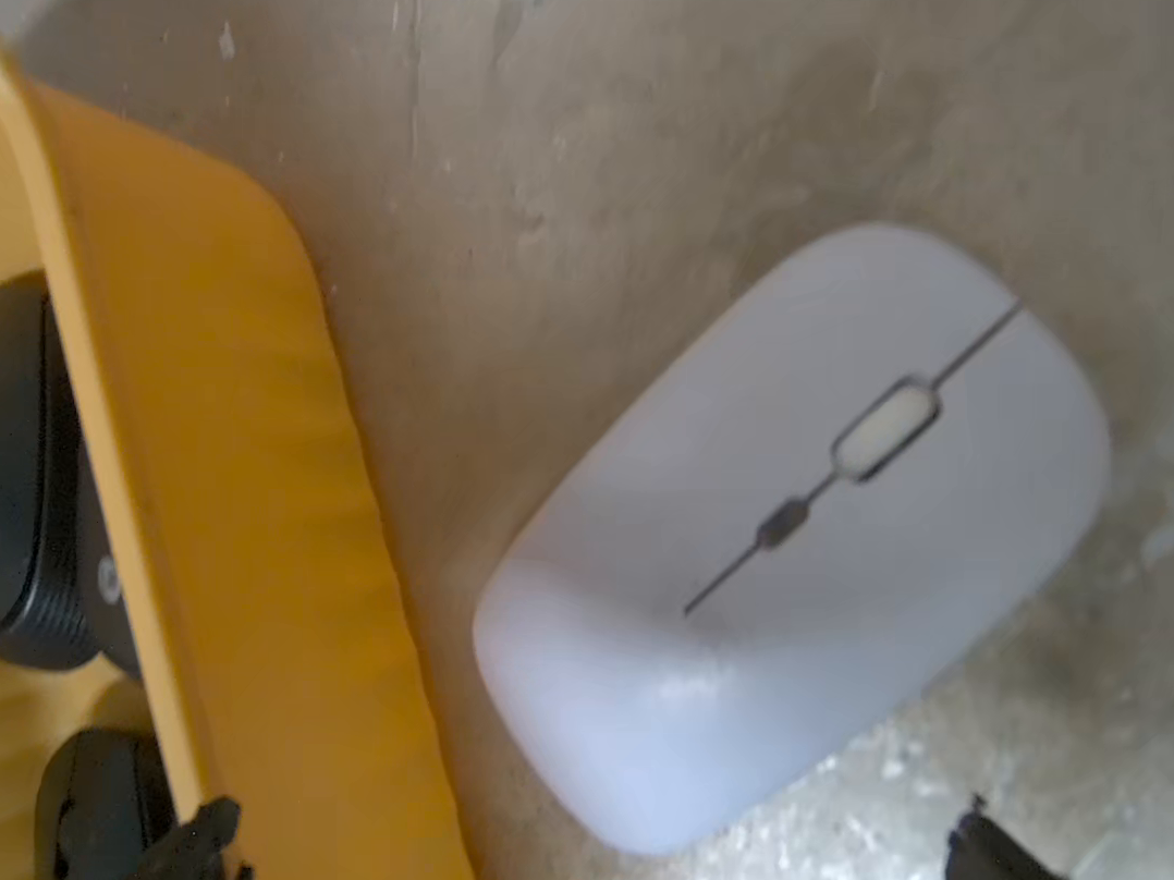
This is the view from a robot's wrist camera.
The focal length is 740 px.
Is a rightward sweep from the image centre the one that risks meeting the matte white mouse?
yes
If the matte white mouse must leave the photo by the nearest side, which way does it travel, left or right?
right
